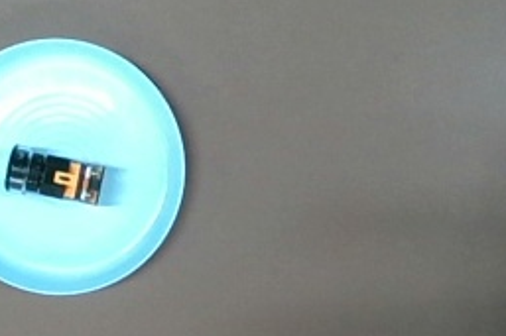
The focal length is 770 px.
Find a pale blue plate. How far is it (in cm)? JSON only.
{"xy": [63, 97], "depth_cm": 55.7}
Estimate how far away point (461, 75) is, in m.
0.555
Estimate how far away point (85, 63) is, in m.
0.550
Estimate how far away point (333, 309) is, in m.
0.581
